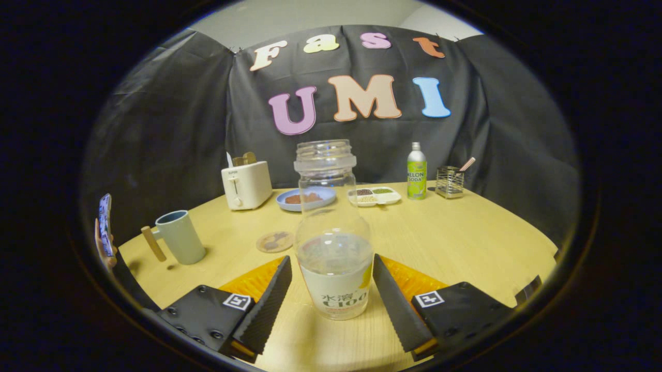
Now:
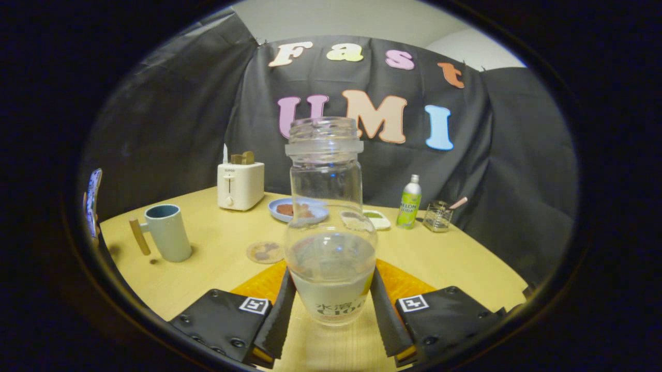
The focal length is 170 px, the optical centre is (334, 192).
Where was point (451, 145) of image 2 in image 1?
[448, 112]
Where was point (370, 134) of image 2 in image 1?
[365, 114]
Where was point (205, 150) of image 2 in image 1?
[209, 161]
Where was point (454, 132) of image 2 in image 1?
[448, 98]
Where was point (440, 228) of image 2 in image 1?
[454, 194]
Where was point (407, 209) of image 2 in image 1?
[415, 178]
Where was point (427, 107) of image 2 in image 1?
[415, 80]
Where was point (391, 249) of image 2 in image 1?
[406, 223]
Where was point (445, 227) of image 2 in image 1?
[459, 192]
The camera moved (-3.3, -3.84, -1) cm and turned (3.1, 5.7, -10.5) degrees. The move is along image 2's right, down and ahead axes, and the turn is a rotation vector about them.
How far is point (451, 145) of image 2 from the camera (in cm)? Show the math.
Match in image 1: (448, 112)
Lens distortion: too large to triangulate
Depth ~ 76.4 cm
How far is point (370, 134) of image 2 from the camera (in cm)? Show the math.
Match in image 1: (365, 114)
Lens distortion: too large to triangulate
Depth ~ 83.9 cm
